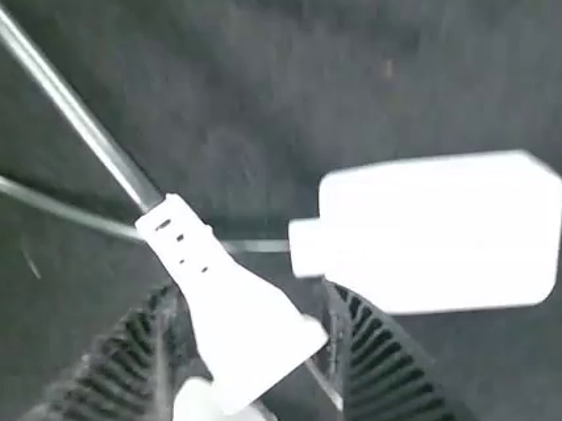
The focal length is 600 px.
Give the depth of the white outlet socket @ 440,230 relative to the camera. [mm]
125 mm.
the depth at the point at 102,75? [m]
0.137 m.
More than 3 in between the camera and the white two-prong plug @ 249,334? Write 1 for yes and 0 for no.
1
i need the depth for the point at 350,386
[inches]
3.9 in.
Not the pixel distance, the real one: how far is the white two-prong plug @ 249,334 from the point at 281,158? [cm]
4.3 cm.
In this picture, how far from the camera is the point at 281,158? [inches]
5.6 in.
